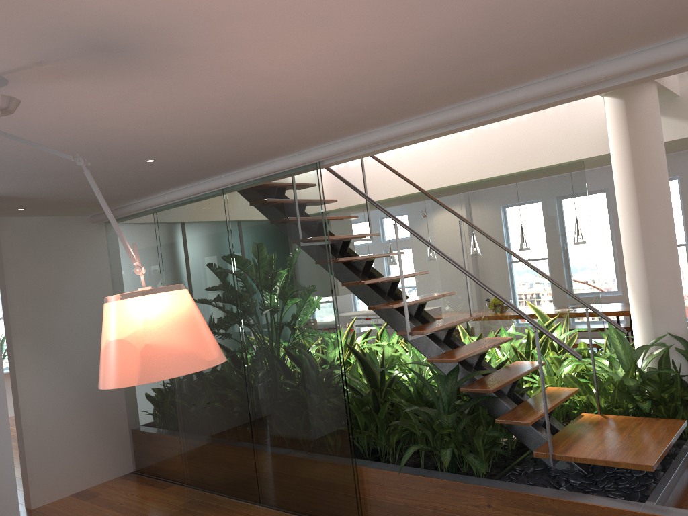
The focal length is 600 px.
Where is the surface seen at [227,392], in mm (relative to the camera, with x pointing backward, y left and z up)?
(-4395, 860, -989)

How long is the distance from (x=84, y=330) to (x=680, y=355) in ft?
15.3

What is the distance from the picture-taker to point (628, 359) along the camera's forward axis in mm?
3849

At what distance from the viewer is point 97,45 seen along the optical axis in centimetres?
171

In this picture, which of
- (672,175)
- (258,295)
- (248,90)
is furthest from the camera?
(672,175)

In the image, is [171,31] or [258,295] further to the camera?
[258,295]

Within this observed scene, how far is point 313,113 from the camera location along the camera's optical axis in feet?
9.02

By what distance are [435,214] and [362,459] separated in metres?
2.83

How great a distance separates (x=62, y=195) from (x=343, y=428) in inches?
98.3

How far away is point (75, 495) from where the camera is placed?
4.95 metres

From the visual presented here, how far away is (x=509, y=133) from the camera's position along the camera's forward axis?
529 cm

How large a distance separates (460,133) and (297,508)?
356 cm

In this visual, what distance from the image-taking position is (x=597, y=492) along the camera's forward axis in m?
2.94

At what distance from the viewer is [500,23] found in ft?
6.29

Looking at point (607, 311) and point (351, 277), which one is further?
point (607, 311)

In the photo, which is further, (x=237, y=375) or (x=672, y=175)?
(x=672, y=175)

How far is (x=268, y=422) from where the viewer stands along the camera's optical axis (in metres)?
4.13

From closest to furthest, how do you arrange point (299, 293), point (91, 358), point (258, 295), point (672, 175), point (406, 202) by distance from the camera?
point (299, 293)
point (258, 295)
point (91, 358)
point (406, 202)
point (672, 175)

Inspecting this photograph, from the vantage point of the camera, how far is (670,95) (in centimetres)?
435

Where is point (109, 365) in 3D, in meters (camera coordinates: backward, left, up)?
(-1.56, 0.61, -0.28)

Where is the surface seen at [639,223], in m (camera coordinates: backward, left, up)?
(-3.90, -1.93, 0.23)

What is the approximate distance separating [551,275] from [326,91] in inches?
139

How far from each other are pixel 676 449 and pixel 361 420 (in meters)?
1.90
